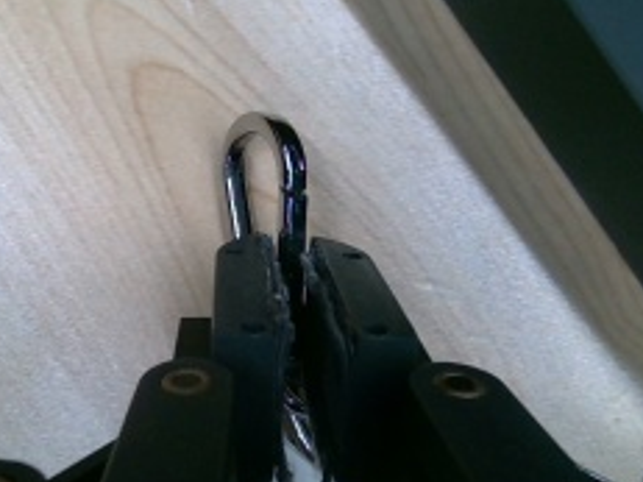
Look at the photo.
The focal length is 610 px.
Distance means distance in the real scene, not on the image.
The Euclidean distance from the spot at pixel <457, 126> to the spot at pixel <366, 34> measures 1 in.
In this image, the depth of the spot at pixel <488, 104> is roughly 5 in.
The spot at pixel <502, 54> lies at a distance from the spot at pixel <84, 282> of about 3 in.
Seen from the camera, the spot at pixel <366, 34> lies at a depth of 5 in.
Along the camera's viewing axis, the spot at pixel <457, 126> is 5 in out.
